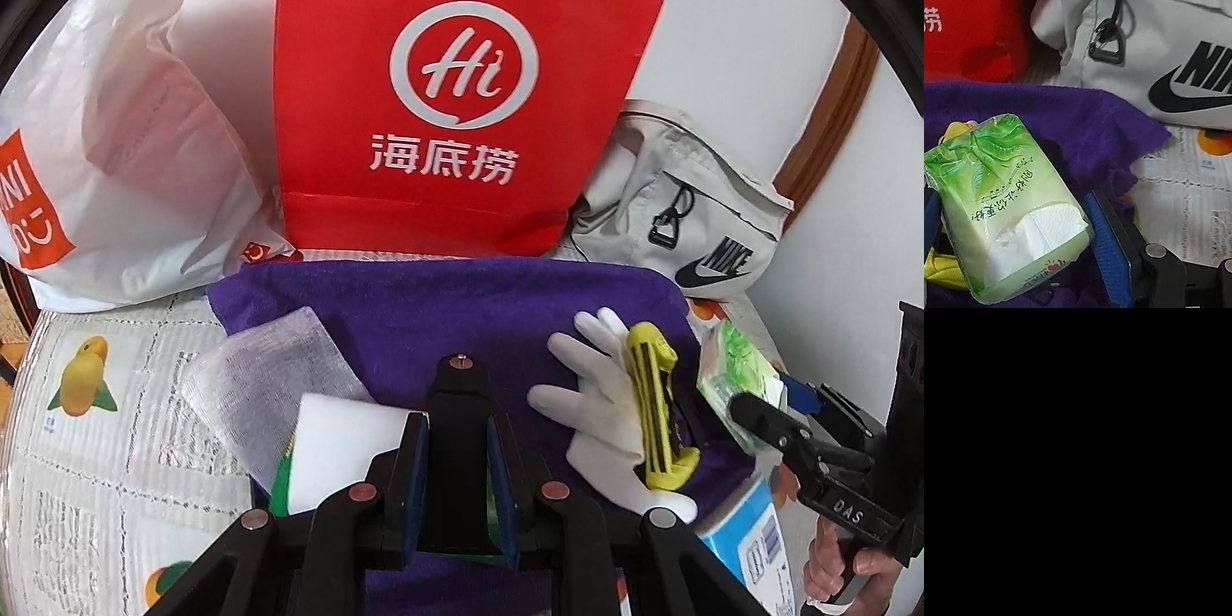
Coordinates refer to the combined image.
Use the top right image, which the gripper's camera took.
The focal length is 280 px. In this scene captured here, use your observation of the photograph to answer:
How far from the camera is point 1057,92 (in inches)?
9.99

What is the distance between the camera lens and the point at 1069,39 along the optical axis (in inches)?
10.17

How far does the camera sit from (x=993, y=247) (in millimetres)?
95

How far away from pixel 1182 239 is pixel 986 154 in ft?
0.558

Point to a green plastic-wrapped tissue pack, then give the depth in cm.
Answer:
[1001,204], 10.7 cm

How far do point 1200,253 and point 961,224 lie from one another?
0.185m

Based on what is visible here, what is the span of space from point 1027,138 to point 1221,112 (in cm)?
20.7

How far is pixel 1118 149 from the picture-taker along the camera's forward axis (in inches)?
8.57

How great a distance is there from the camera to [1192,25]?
0.204m

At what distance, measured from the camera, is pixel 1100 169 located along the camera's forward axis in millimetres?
208

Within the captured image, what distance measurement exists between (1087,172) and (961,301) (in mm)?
132

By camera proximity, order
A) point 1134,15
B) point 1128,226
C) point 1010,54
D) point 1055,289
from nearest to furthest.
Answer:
point 1128,226 → point 1055,289 → point 1134,15 → point 1010,54

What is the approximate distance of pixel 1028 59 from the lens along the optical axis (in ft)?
1.021

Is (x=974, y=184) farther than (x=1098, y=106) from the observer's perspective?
No

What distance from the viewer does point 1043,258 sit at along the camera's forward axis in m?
0.094

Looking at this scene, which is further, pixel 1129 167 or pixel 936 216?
pixel 1129 167

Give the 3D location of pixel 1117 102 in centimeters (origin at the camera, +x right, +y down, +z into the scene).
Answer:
(3.6, -4.4, 24.3)

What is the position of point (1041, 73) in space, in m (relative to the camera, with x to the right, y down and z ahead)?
(-0.042, -0.096, 0.324)
